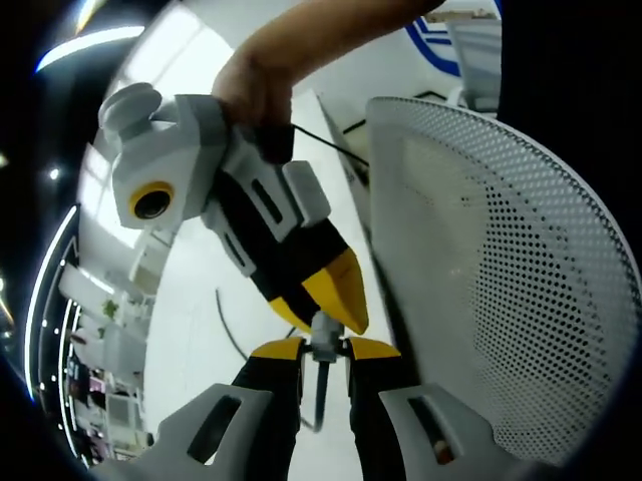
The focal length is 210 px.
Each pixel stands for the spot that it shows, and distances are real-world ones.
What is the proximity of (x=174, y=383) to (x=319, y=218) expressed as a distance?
76.5 centimetres

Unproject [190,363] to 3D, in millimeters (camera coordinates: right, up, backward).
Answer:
(-388, -349, -448)

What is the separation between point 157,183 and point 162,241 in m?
3.638

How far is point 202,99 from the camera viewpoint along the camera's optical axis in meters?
0.087

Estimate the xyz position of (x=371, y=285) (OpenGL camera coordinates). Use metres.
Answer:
(0.070, -0.063, -0.306)

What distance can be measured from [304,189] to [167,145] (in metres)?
0.069

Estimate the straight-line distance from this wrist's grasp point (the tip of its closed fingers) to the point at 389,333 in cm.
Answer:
17.2

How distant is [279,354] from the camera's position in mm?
83

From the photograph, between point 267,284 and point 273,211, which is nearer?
point 273,211

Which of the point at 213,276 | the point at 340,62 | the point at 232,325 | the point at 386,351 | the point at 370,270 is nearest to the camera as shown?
the point at 386,351

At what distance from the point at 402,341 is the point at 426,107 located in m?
0.272

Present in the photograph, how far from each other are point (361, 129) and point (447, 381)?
90.35 inches

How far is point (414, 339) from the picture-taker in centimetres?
24.0

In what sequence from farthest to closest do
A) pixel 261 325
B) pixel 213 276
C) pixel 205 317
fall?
pixel 213 276 → pixel 205 317 → pixel 261 325

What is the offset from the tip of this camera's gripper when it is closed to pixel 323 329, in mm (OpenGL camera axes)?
(-4, 8, 0)

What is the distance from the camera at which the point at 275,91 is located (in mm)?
119

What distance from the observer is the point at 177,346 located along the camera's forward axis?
1.740 feet

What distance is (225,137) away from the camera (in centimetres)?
9.3

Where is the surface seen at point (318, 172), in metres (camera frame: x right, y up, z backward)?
(-0.016, 0.189, -0.551)

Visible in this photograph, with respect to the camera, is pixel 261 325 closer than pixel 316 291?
No

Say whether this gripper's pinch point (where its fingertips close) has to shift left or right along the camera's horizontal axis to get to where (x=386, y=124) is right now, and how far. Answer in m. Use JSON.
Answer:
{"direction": "right", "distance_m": 0.047}

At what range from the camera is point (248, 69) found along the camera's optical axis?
102 mm

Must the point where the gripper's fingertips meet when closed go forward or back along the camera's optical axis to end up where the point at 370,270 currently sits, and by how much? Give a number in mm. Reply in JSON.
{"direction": "forward", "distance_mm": 204}

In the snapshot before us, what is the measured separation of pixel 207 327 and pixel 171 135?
556 millimetres

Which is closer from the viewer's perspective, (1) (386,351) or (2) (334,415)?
(1) (386,351)

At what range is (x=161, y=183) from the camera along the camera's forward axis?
0.257 feet

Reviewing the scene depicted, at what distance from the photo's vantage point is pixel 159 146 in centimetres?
6.4
